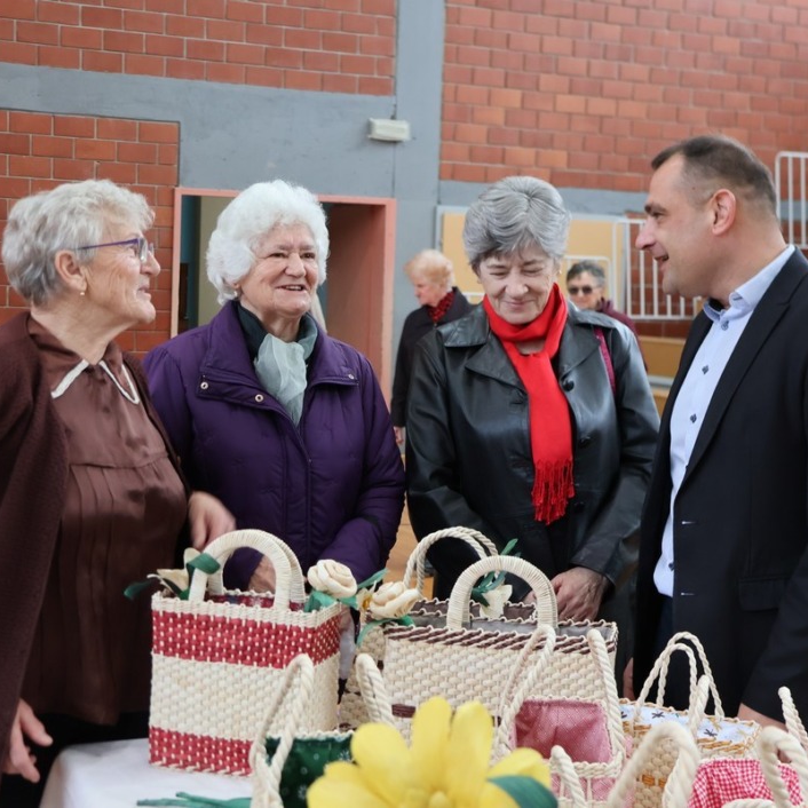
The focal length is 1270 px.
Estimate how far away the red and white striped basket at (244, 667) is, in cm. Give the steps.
Opposite edges: (246, 529), (246, 776)
Physical size ≈ 33.3 cm
Size in pixels = 776 - 529 = 247 px
Distance = focal length * physical size / size in pixels = 1270 * 33.3 / 247 = 171.2 cm
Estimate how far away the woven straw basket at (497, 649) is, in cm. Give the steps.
Opposite edges: (383, 636), (617, 636)
Physical size ≈ 31.1 cm
Size in pixels = 617 - 383 = 234 px
Distance = focal length * physical size / size in pixels = 1270 * 31.1 / 234 = 168.8 cm
